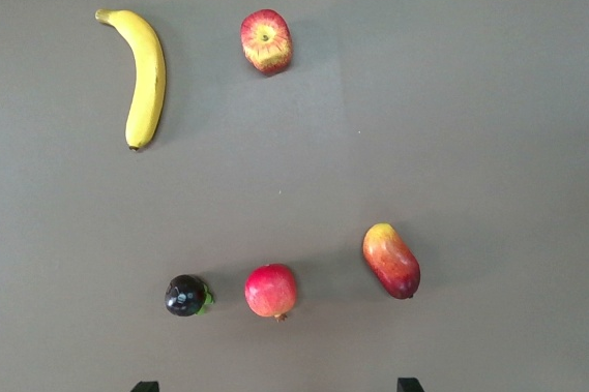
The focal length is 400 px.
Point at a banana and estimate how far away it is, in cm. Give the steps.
Pixel: (141, 36)
Opposite edges: (123, 11), (154, 133)
Span in the image = sqrt((154 - 123)^2 + (133 - 11)^2) = 126 px
Actual span ≈ 16.5 cm
Distance = focal length * actual span / span in the image = 400 * 16.5 / 126 = 52.4 cm
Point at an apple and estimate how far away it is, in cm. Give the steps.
Pixel: (265, 31)
Opposite edges: (243, 47), (290, 36)
Span in the image = sqrt((290 - 243)^2 + (47 - 36)^2) = 48 px
Actual span ≈ 6.2 cm
Distance = focal length * actual span / span in the image = 400 * 6.2 / 48 = 51.7 cm
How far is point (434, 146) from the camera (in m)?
0.594
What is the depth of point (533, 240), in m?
0.622
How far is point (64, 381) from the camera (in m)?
0.674
